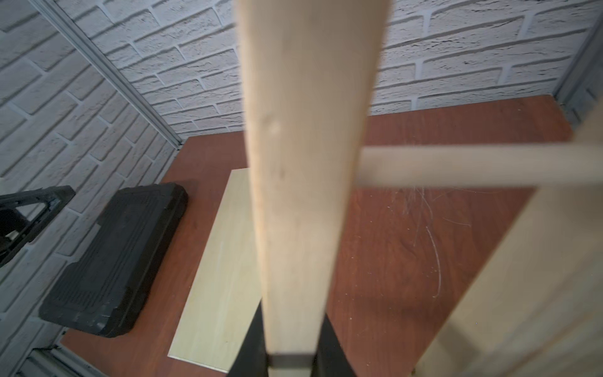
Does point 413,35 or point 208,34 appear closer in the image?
point 413,35

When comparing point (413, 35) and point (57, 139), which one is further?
point (57, 139)

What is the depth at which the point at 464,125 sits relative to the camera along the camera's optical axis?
498 mm

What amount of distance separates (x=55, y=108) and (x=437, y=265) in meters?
1.042

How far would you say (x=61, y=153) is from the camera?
0.631 m

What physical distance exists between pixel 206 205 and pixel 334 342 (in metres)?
0.625

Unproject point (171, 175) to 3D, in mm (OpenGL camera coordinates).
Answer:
(-436, 36, -767)

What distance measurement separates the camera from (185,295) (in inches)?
19.34

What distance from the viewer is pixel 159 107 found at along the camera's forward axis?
797 millimetres

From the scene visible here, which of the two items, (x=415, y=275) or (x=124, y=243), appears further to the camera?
(x=124, y=243)

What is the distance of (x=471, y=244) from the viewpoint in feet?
1.193

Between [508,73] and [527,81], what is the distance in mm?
45

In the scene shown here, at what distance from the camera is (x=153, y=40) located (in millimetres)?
593

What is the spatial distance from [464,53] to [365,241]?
1.420ft

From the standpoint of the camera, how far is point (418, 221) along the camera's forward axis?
41.2 centimetres

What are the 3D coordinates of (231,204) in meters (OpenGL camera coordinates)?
(-0.172, -0.050, -0.598)

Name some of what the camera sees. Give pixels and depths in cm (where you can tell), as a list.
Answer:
- slat [303, 163]
- black case [114, 254]: 54.4 cm

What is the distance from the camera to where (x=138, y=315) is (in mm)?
501
